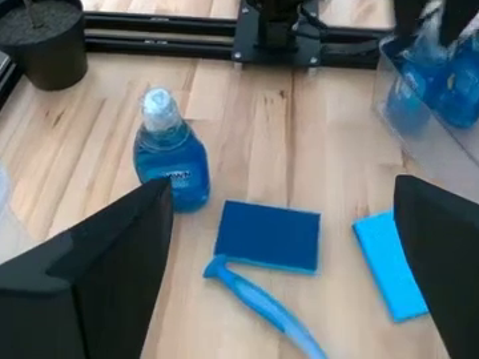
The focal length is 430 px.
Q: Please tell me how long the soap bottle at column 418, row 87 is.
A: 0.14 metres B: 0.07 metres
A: A
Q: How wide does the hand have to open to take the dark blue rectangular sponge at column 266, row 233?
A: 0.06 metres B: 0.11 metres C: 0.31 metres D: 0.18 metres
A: A
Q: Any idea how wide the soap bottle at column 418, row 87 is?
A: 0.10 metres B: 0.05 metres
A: B
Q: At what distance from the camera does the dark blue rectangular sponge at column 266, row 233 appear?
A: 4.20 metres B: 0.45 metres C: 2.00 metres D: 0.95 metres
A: B
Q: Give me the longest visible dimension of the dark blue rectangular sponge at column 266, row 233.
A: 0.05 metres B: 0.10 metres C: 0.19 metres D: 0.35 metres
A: B
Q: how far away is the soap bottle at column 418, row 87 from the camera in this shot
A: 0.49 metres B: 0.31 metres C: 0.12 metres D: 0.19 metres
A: A
